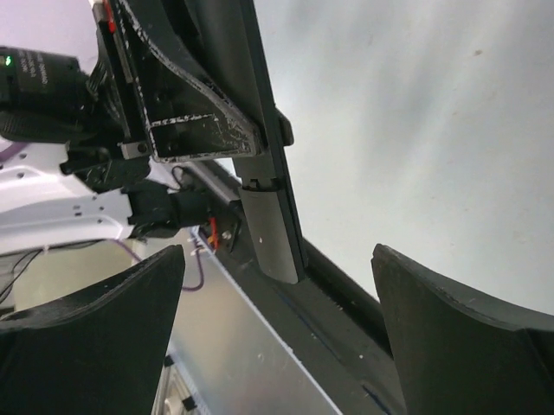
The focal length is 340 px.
The surface at (452, 366) and the surface at (74, 244) are 490 mm apart.
In this image, the depth of the surface at (429, 285) is roughly 93 mm.
Straight-line distance, the surface at (499, 237) to the surface at (283, 105): 284 mm.
